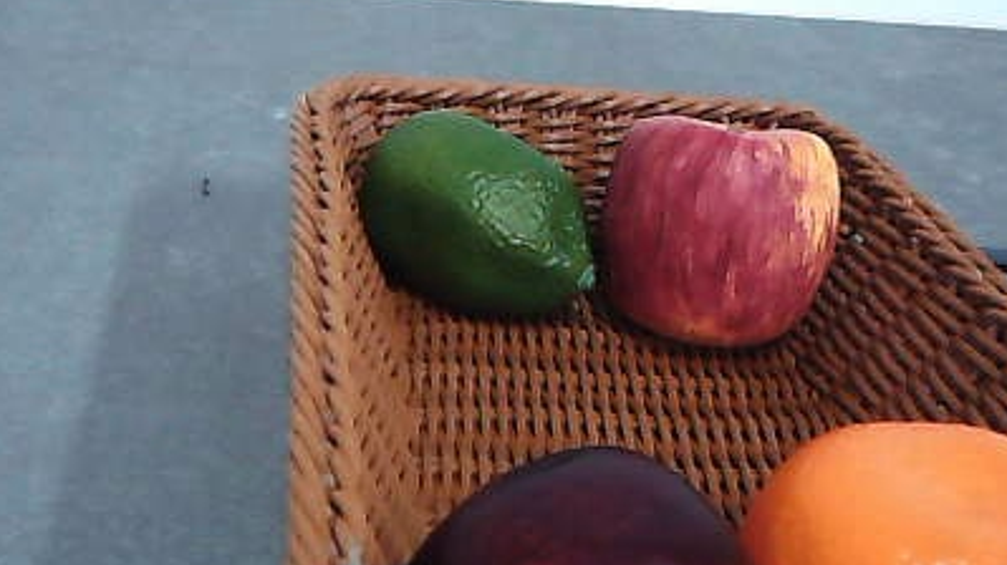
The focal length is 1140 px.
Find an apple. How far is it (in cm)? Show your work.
Pixel: (718, 213)
Opposite edges: (601, 220), (834, 246)
Span in pixels = sqrt((834 - 601)**2 + (246 - 220)**2) = 234 px
Actual span ~ 6.9 cm
Depth = focal length * actual span / span in pixels = 1140 * 6.9 / 234 = 33.6 cm
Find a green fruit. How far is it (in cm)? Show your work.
Pixel: (470, 218)
Opposite edges: (368, 165), (594, 278)
Span in pixels = sqrt((594 - 368)**2 + (278 - 165)**2) = 253 px
Actual span ~ 8.1 cm
Depth = focal length * actual span / span in pixels = 1140 * 8.1 / 253 = 36.5 cm
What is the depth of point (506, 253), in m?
0.35
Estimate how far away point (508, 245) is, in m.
0.35
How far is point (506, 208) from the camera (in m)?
0.35
